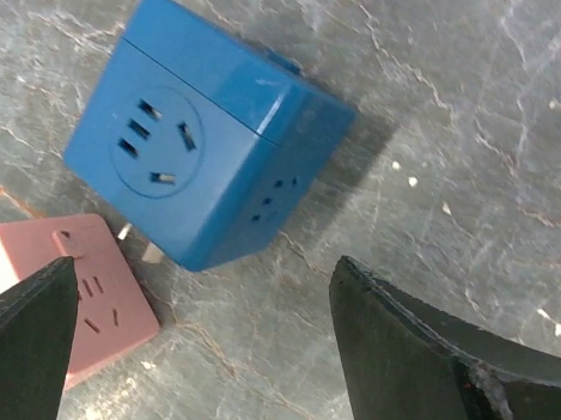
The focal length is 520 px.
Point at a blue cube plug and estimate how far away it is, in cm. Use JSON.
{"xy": [206, 138], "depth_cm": 13.6}
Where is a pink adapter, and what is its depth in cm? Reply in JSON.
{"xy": [19, 248], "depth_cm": 18.0}
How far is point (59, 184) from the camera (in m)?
0.241
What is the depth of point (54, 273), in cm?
12.8
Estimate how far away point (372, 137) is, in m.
0.175
